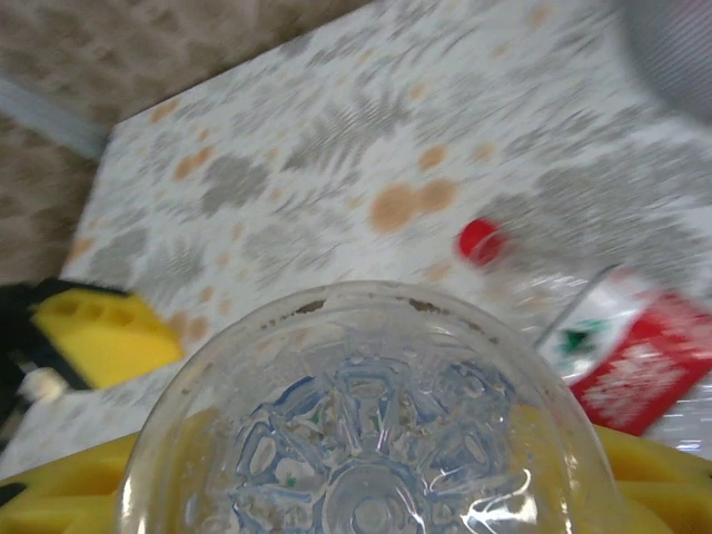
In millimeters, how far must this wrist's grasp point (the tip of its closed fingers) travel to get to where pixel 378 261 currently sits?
279

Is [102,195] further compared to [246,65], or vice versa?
[102,195]

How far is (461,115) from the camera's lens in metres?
0.373

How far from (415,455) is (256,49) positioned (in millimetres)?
643

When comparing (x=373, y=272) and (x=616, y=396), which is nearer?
(x=616, y=396)

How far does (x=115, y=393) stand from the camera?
1.712 ft

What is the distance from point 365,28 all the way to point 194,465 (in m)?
0.515

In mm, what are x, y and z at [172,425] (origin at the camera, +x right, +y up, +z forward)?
(-32, -27, 75)

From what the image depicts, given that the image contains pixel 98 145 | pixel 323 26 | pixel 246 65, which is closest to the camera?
pixel 323 26

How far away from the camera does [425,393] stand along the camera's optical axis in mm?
84

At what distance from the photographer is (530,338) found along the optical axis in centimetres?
28.2

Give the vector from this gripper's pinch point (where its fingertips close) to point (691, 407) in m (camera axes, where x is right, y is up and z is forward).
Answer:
(0.171, -0.038, 0.130)

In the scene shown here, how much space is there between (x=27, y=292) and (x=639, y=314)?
29.4 centimetres

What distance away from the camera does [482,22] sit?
1.290 ft

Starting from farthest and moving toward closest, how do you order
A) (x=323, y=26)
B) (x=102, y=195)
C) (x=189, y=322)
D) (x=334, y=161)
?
(x=102, y=195)
(x=323, y=26)
(x=189, y=322)
(x=334, y=161)

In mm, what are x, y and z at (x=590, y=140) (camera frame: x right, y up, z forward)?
(162, 88, 303)

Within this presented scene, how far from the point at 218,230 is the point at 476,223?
33.2cm

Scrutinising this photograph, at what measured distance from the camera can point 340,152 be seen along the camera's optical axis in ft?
1.445

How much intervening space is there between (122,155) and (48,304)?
645mm

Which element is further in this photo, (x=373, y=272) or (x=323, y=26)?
(x=323, y=26)

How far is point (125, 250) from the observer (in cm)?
62.6

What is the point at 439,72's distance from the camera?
40.2cm

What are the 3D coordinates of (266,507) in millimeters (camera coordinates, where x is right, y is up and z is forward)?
(-16, -43, 76)

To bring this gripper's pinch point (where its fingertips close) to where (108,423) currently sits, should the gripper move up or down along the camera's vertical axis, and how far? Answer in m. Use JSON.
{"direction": "down", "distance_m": 0.150}

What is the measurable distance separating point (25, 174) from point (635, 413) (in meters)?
0.926

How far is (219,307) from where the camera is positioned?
466mm

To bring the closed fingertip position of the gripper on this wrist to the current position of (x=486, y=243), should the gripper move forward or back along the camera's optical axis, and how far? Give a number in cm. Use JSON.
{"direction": "forward", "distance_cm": 18.9}
